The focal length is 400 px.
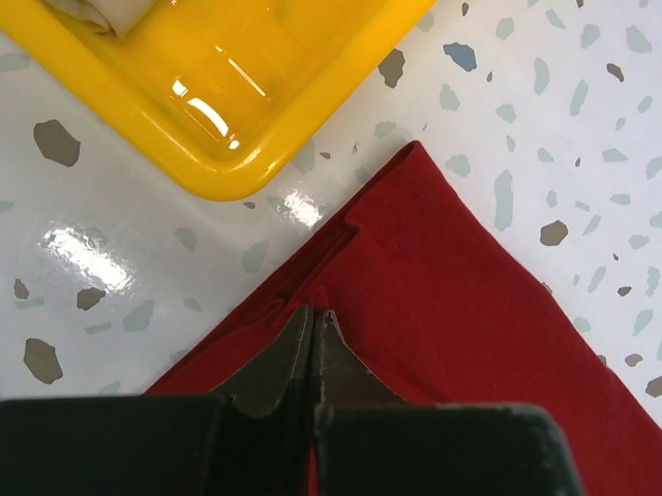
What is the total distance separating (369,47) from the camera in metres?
0.126

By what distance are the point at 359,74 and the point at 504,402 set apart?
7.78 inches

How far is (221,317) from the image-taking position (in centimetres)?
18.6

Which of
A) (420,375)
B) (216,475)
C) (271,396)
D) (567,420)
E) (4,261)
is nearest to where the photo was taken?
(216,475)

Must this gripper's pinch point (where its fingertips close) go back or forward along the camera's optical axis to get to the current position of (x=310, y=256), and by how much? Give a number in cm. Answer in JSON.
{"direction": "forward", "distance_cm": 4.3}

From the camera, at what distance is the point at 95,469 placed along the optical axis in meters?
0.030

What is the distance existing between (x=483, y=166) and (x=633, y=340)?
15.6cm

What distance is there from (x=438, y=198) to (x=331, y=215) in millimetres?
54

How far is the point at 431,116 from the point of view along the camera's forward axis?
19.9 cm

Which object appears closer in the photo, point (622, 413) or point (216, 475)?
point (216, 475)

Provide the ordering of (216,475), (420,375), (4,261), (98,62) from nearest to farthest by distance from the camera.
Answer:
(216,475) → (98,62) → (4,261) → (420,375)

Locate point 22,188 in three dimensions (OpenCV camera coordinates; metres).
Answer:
(-0.127, -0.025, 0.160)

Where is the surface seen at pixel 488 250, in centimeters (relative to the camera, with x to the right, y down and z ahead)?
(7.9, 0.0, 21.1)

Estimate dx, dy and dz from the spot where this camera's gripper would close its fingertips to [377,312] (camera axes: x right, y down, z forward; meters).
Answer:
(0.028, 0.006, 0.053)

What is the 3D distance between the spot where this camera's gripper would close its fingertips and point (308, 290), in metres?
0.042

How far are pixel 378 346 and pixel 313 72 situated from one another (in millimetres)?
132

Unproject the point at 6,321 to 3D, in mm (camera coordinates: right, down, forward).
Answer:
(-137, 29, 165)

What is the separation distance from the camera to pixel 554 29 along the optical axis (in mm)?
210

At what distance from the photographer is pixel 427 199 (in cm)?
20.0

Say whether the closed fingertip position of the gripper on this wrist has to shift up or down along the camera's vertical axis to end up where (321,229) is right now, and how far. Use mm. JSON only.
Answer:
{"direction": "up", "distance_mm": 35}

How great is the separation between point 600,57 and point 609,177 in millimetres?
66

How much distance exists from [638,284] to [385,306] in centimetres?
17.0

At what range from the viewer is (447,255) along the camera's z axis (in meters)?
0.208

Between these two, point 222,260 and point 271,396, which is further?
point 222,260

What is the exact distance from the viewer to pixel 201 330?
185 millimetres

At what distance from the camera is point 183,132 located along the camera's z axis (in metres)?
0.117

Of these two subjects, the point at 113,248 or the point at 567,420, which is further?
the point at 567,420
